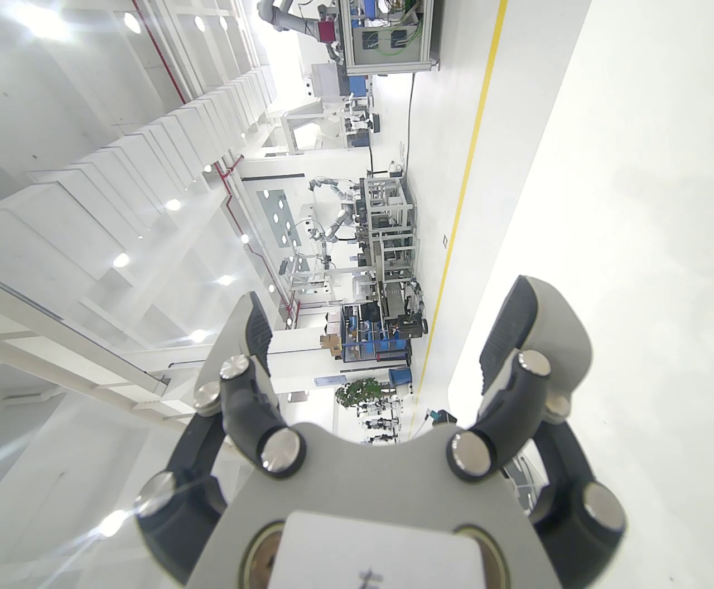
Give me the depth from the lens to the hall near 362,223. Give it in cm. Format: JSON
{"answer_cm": 426.5}
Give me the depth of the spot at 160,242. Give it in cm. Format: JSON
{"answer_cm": 382.3}
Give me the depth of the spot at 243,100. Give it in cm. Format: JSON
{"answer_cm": 410.6}
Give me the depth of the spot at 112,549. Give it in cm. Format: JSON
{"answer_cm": 329.7}
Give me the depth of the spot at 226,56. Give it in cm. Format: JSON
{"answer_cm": 404.4}
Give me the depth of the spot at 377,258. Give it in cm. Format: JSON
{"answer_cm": 453.1}
